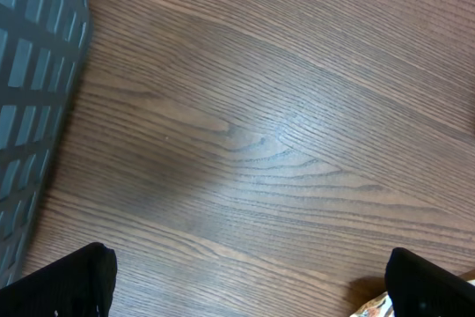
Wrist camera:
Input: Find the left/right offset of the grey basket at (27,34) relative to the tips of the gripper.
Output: Left by 11.5 centimetres.
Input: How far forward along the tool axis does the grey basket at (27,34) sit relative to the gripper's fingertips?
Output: 9.1 centimetres.
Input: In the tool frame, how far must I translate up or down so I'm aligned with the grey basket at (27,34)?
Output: Up by 6.6 centimetres.
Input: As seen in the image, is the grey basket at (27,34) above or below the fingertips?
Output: Above.
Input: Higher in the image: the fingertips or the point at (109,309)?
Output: The fingertips.
